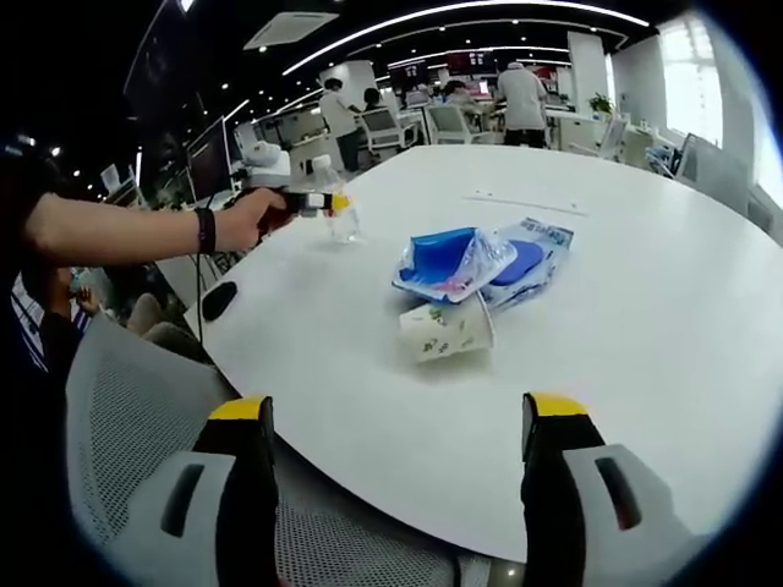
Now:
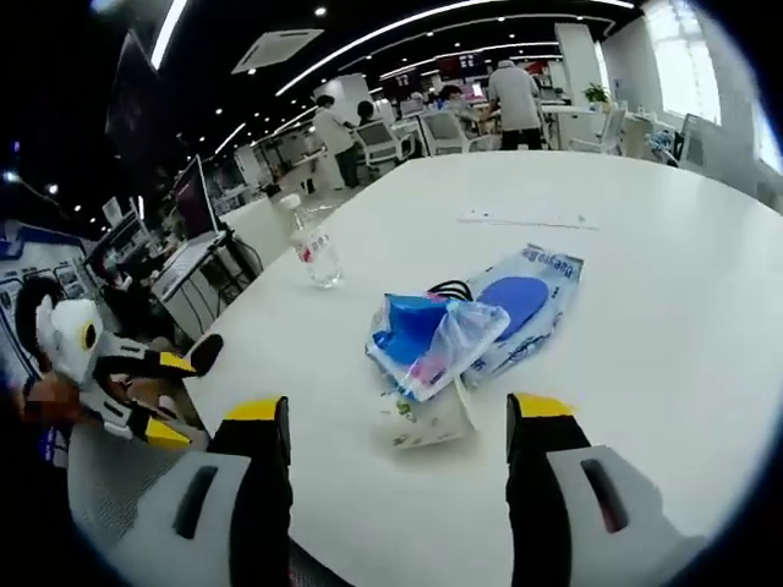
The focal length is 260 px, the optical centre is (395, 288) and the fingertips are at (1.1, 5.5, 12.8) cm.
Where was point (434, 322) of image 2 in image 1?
[462, 246]
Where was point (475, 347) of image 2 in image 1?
[493, 265]
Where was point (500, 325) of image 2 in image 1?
[510, 257]
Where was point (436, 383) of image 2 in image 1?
[465, 288]
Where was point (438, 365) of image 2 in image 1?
[466, 275]
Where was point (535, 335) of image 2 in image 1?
[533, 283]
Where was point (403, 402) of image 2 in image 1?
[435, 310]
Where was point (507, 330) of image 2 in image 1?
[512, 270]
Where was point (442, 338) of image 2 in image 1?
[469, 256]
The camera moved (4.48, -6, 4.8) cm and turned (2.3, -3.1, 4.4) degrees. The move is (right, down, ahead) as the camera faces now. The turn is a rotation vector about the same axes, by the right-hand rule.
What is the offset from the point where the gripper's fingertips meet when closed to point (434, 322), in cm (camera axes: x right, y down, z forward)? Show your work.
Match in image 1: (462, 246)
Lens distortion: small
Corrected for the turn = (462, 246) rotated by (-2.3, 3.1, -4.4) degrees = (474, 250)
Parallax in y = 250 - 322 = -72 px
Pixels from centre = 250 - 288 = -38 px
Depth = (focal length × move down - pixels from centre × move ahead) / parallax = (260 × (-6) - (-38) × 4.8) / (-72) = (-1560 - (-182.4)) / (-72) = -1377.6 / (-72) = 19.1 cm
Right of the camera = (x - centre x) × depth / focal length = (434 - 395) × 19.1 / 260 = 2.9 cm
Down from the camera = (y - centre y) × depth / focal length = (322 - 288) × 19.1 / 260 = 2.5 cm
Offset = (right, down, depth) - fingertips = (2.9, 2.5, 19.1) - (1.1, 5.5, 12.8) = (1.8, -3.0, 6.3) cm
Between the fingers? no
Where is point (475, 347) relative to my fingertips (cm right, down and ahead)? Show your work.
Match in image 1: (493, 265)
Lens distortion: small
Corrected for the turn = (493, 265) rotated by (-2.3, 3.1, -4.4) degrees = (507, 267)
Parallax in y = 267 - 347 = -80 px
Pixels from centre = 267 - 288 = -21 px
Depth = (focal length × move down - pixels from centre × move ahead) / parallax = (260 × (-6) - (-21) × 4.8) / (-80) = (-1560 - (-100.8)) / (-80) = -1459.2 / (-80) = 18.2 cm
Right of the camera ≈ 5.9 cm
Down from the camera ≈ 4.3 cm
Offset = (right, down, depth) - fingertips = (5.9, 4.3, 18.2) - (1.1, 5.5, 12.8) = (4.8, -1.2, 5.4) cm
Between the fingers? no
